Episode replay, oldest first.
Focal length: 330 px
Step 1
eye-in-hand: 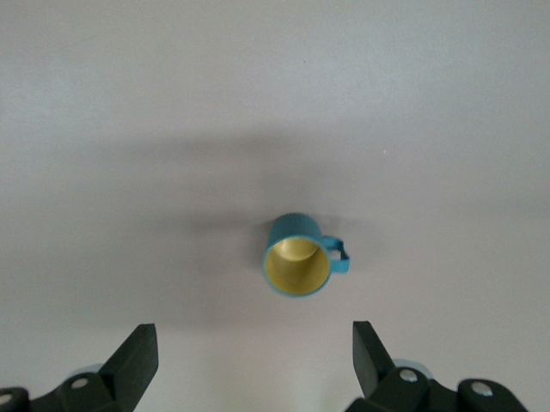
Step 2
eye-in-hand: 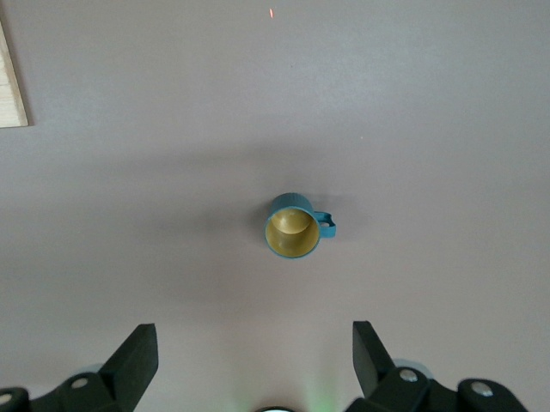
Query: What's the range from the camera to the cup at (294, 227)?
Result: 22.6 inches
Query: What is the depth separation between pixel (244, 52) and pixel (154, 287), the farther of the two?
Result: 4.7 inches
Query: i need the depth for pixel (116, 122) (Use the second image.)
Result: 21.4 inches
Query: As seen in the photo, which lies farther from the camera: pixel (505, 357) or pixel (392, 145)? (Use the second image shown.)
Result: pixel (505, 357)
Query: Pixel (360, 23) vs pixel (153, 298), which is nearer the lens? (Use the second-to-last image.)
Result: pixel (360, 23)
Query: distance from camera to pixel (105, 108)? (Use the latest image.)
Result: 21.1 inches
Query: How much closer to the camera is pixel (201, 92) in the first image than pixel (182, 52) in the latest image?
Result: 3.0 inches
